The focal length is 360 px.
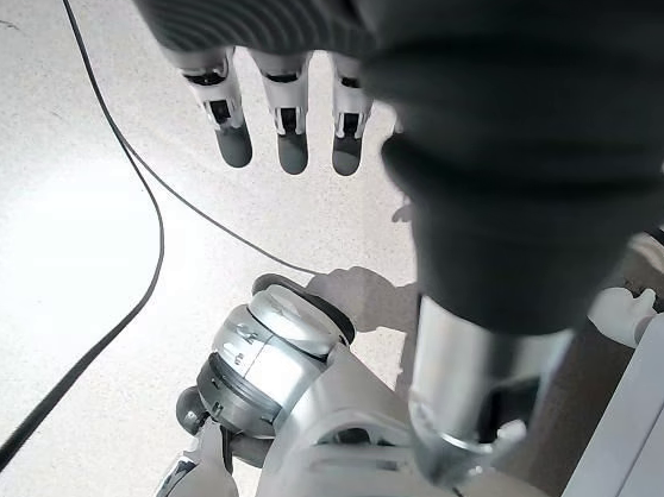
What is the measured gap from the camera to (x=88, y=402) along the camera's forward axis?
0.541 metres

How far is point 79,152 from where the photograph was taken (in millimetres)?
576

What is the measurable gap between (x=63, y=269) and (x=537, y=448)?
2.957 ft

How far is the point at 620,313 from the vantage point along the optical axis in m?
0.702

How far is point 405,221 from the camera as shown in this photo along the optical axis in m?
0.690

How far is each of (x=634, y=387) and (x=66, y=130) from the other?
0.995m

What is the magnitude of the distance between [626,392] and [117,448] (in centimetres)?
81.8

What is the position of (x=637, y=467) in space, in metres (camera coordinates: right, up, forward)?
(0.428, -0.310, 0.520)

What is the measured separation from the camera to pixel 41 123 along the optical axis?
569 mm

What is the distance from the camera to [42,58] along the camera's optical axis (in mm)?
576

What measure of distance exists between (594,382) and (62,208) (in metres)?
0.996

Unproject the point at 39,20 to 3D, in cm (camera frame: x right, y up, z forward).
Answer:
(-46.7, 36.2, 57.9)

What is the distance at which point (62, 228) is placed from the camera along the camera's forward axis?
1.837ft

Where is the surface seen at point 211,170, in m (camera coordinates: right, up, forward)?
(-0.208, 0.133, 0.620)

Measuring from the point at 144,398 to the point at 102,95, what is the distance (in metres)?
0.496

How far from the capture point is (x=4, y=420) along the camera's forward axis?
0.510m

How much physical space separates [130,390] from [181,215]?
295 mm

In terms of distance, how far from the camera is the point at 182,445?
0.568 meters
